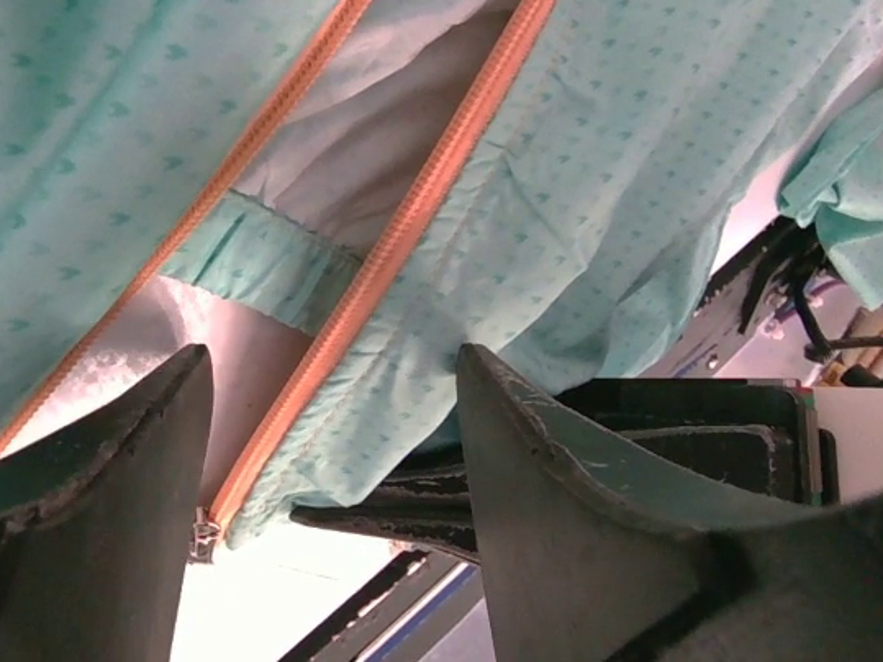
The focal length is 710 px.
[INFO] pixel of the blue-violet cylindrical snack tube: Not in the image
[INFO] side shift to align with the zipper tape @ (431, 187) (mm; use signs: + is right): 20
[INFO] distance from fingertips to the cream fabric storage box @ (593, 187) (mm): No cream fabric storage box visible
